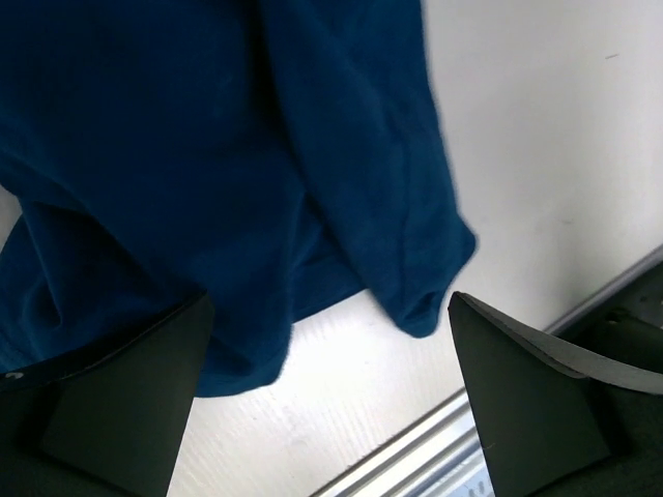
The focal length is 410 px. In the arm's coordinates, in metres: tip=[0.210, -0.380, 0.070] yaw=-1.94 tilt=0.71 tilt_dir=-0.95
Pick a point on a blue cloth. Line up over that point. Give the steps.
Blue cloth: at (242, 150)
Going straight down, the gripper lands at: (292, 268)
Error right in the picture ≈ -0.023 m
Error up in the picture ≈ 0.053 m
Picture right, in the arm's axes = (cos(yaw), sin(yaw)) = (cos(-1.94), sin(-1.94)) = (-0.361, -0.933)
Picture up, in the arm's axes = (-sin(yaw), cos(yaw)) = (0.933, -0.361)
Move = error right * picture right + error up * picture up = -0.023 * (-0.361, -0.933) + 0.053 * (0.933, -0.361) = (0.058, 0.002) m
New position = tip + move = (0.210, -0.380) + (0.058, 0.002) = (0.268, -0.378) m
Length of the move = sqrt(0.058^2 + 0.002^2) = 0.058 m
Lined up already (within 0.02 m)? 0.058 >= 0.02, so no
